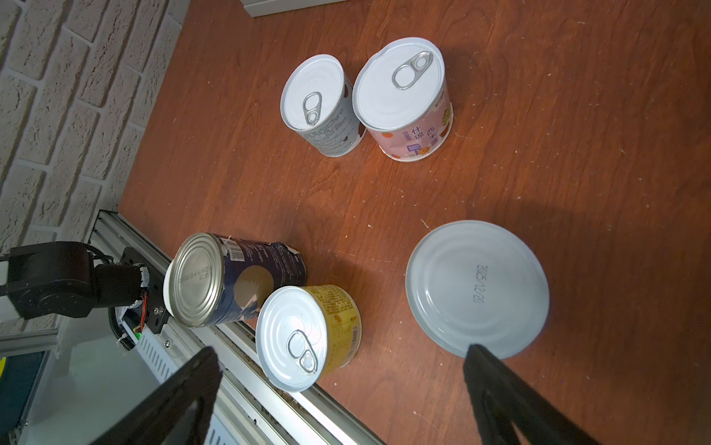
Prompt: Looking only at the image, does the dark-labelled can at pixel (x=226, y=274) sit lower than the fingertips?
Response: No.

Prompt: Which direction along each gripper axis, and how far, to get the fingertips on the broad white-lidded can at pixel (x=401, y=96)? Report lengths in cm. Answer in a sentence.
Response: The fingertips will meet the broad white-lidded can at pixel (x=401, y=96) after a gripper-frame move of 5.0 cm to the right, 7.9 cm up and 15.4 cm forward.

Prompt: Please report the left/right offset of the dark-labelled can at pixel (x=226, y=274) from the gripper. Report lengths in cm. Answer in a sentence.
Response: The side offset from the fingertips to the dark-labelled can at pixel (x=226, y=274) works out to 8.7 cm to the left.

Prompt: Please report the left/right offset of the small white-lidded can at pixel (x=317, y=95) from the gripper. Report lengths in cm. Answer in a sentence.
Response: The side offset from the fingertips to the small white-lidded can at pixel (x=317, y=95) works out to 2.0 cm to the left.

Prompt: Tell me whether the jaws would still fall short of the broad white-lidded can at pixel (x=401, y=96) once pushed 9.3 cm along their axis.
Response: yes

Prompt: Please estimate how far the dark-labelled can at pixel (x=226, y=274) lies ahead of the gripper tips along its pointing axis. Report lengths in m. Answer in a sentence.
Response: The remaining forward travel before the fingers are even with the dark-labelled can at pixel (x=226, y=274) is 0.093 m.

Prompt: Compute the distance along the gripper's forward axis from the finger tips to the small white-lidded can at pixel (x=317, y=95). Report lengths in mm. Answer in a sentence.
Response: For the fingertips to be even with the small white-lidded can at pixel (x=317, y=95), the arm must advance 205 mm.

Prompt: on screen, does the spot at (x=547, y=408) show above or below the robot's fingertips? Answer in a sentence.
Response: In the picture, the spot at (x=547, y=408) is below the robot's fingertips.

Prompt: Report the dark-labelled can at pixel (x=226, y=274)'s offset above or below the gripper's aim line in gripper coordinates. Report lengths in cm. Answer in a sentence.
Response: In gripper coordinates, the vertical correction needed to align with the dark-labelled can at pixel (x=226, y=274) is 3.6 cm down.

